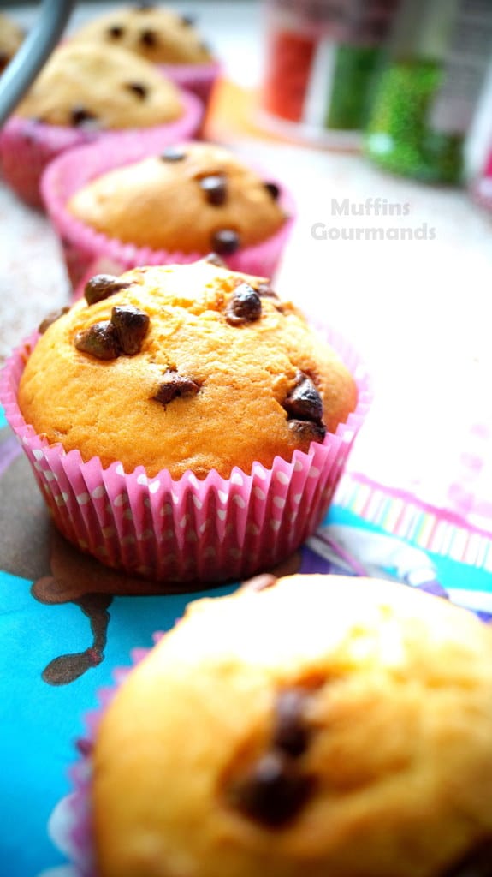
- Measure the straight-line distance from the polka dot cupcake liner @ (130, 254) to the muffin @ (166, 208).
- 1.5 centimeters.
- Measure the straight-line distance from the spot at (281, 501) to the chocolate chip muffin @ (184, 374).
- 3.1 centimeters.
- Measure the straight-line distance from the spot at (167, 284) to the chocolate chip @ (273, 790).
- 10.8 centimeters.
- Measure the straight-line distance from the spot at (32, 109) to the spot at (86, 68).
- 2.2 centimeters.
